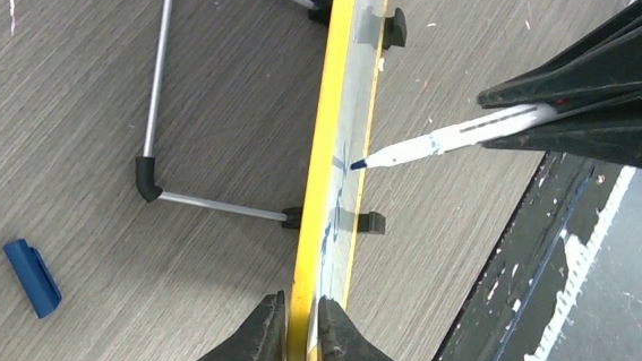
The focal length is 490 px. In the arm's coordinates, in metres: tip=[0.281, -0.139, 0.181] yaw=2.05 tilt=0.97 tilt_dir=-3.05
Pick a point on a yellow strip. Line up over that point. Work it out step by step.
Yellow strip: pixel (301, 358)
Going straight down, the gripper lands at: (168, 277)
Error right in the picture ≈ -0.006 m, after correcting for the viewing angle (in raw pixels, the point is right of the landing spot)
Error up in the picture ≈ -0.012 m
Picture right, in the arm's axes = (cos(yaw), sin(yaw)) = (cos(2.05), sin(2.05)) = (-0.461, 0.887)
Picture up, in the arm's axes = (-sin(yaw), cos(yaw)) = (-0.887, -0.461)
Move = error right × picture right + error up × picture up = -0.006 × (-0.461, 0.887) + (-0.012) × (-0.887, -0.461) = (0.013, 0.000) m
New position = tip + move = (0.281, -0.139) + (0.013, 0.000) = (0.294, -0.139) m
Distance to move = √(0.013² + 0.000²) = 0.013 m
Lined up already (within 0.02 m)? 0.013 < 0.02, so yes
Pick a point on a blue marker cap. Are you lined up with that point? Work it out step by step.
Blue marker cap: pixel (37, 284)
Going straight down, the gripper lands at: (168, 277)
Error right in the picture ≈ -0.071 m
Error up in the picture ≈ -0.002 m
Picture right, in the arm's axes = (cos(yaw), sin(yaw)) = (cos(2.05), sin(2.05)) = (-0.461, 0.887)
Picture up, in the arm's axes = (-sin(yaw), cos(yaw)) = (-0.887, -0.461)
Move = error right × picture right + error up × picture up = -0.071 × (-0.461, 0.887) + (-0.002) × (-0.887, -0.461) = (0.035, -0.062) m
New position = tip + move = (0.281, -0.139) + (0.035, -0.062) = (0.316, -0.201) m
Distance to move = √(0.035² + (-0.062)²) = 0.071 m
Lined up (within 0.02 m)? 0.071 ≥ 0.02, so no
